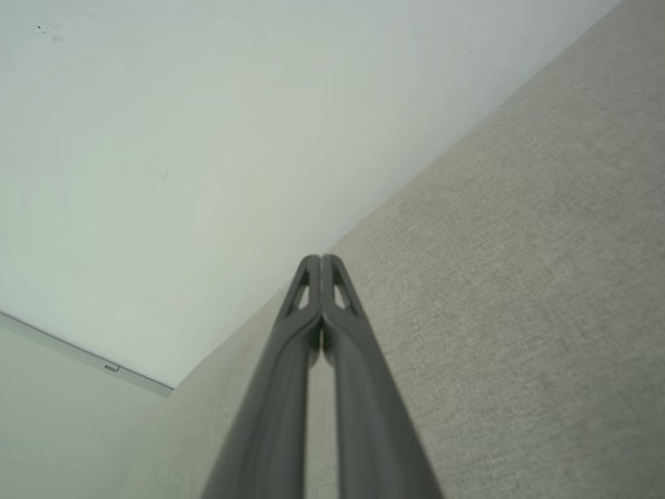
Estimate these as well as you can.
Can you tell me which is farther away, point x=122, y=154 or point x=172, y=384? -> Point x=172, y=384.
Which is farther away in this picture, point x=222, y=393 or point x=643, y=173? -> Point x=222, y=393.
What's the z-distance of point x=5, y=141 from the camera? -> 547 millimetres.
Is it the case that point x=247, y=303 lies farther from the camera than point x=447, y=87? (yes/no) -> Yes.
